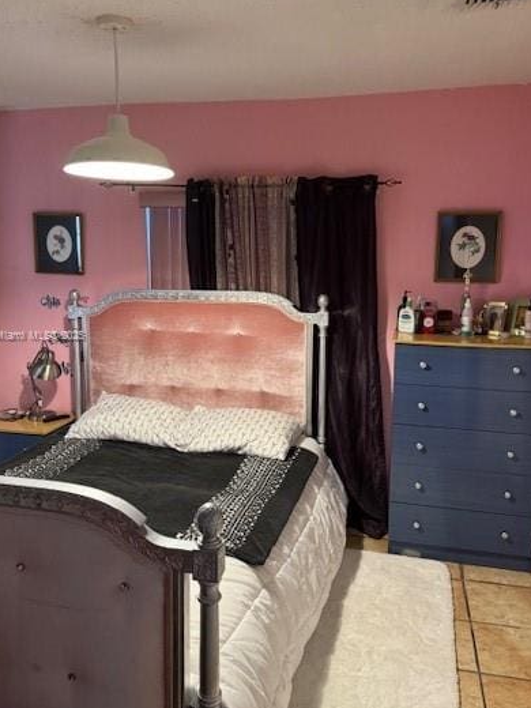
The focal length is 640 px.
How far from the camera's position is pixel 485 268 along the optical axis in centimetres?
341

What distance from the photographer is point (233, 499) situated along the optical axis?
2.60 m

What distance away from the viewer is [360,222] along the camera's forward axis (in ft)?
11.2

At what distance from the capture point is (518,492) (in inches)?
126

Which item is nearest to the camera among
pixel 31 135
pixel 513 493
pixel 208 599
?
pixel 208 599

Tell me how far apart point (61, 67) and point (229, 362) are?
5.50ft

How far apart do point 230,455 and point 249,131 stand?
180 cm

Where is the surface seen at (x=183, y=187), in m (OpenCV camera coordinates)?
(-0.47, -0.96, 3.66)

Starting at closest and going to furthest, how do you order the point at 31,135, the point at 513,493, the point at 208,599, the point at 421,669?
the point at 208,599 → the point at 421,669 → the point at 513,493 → the point at 31,135

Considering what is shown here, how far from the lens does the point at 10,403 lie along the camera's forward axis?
4155 millimetres

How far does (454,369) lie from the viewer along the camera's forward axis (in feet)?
10.4

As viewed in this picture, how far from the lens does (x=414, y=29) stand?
2.36 m

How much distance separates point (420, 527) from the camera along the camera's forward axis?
11.0 feet

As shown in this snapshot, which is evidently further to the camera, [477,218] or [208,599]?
[477,218]

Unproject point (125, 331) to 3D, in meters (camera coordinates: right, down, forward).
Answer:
(-0.80, -0.13, 3.69)

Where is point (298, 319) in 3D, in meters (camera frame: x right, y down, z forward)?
(0.18, -0.19, 3.48)

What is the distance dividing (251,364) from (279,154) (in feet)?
3.86

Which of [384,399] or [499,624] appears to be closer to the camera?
[499,624]

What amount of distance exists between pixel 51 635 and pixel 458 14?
90.1 inches

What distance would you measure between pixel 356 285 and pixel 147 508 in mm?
1675

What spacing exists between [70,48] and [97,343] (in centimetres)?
167

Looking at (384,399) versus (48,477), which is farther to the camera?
(384,399)

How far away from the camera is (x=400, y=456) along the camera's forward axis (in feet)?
10.8
